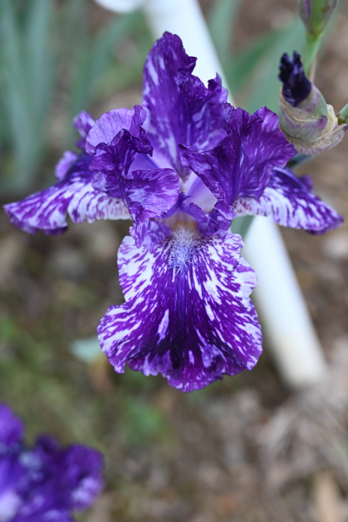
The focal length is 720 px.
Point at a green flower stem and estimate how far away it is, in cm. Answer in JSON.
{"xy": [311, 54], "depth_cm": 30.9}
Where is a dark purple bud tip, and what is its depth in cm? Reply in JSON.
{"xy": [293, 79], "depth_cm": 24.7}
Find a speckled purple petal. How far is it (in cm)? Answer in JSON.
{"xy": [184, 310], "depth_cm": 29.0}
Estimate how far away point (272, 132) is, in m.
0.29
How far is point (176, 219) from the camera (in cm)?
32.2
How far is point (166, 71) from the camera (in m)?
0.31
